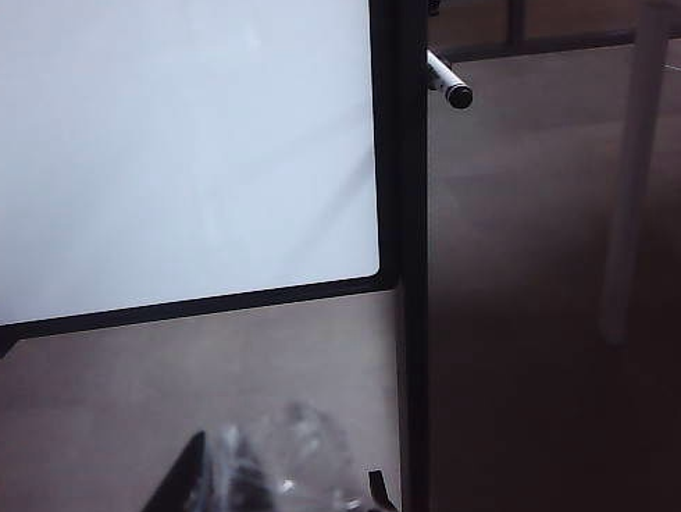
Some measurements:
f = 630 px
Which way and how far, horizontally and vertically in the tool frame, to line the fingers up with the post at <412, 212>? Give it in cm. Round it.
11cm to the right, 19cm down.
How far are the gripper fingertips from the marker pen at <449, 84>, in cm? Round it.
39cm.
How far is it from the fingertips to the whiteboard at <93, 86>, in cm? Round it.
39cm.
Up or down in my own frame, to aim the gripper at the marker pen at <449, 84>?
Down.
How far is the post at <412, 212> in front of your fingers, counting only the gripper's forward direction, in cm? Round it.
36cm.
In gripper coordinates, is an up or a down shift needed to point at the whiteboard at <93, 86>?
Down.
